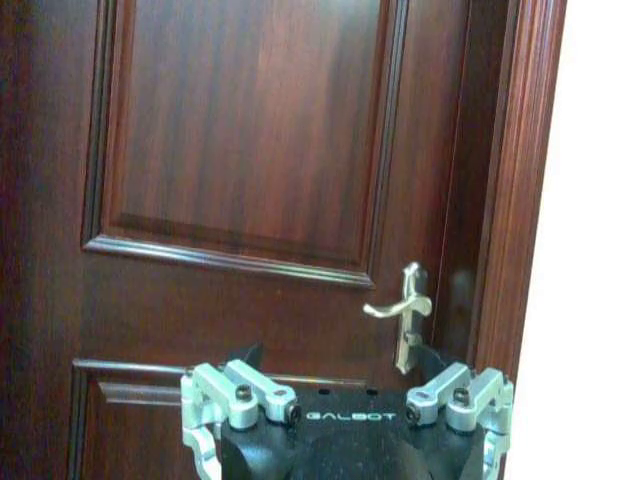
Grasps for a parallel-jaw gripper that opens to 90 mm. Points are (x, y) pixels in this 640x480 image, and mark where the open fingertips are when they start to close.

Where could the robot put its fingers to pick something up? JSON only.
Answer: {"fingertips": [[381, 288], [400, 318]]}

